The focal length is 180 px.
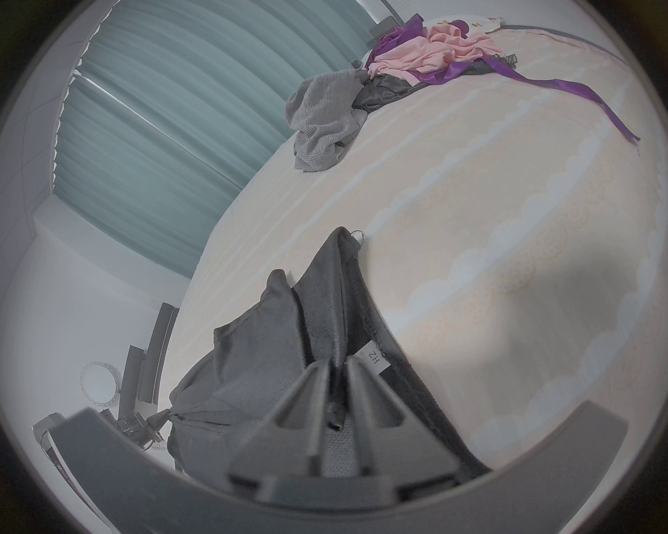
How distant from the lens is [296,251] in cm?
20.5

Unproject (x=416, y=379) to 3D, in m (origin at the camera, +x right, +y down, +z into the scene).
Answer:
(0.042, 0.056, 0.077)

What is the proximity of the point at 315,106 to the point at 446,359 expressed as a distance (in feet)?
1.146

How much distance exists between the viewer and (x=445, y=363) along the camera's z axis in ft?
0.237

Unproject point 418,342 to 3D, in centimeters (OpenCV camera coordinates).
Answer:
(4.5, 4.0, 8.6)

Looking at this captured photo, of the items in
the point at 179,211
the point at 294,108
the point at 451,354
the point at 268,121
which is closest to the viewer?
the point at 451,354

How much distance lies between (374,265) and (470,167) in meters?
0.107

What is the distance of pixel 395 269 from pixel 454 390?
77 millimetres

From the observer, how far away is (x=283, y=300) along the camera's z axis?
156 mm

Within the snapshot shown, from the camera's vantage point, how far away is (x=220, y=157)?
1.235 metres

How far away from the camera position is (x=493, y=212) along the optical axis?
84 mm

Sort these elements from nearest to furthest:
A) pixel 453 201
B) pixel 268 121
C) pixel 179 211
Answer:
pixel 453 201
pixel 268 121
pixel 179 211

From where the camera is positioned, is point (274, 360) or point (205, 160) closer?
point (274, 360)

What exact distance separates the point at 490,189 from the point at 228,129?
5.640ft

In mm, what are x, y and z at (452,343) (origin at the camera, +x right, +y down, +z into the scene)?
(58, 37, 75)

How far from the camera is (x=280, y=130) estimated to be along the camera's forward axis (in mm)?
1184

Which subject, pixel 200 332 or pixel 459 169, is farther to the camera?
pixel 200 332

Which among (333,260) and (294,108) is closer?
(333,260)

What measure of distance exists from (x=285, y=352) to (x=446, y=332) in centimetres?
11.1

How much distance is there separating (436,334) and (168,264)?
3030 millimetres

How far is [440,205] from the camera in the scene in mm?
111

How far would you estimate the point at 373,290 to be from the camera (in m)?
0.119

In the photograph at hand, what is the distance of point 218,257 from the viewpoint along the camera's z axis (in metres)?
0.567
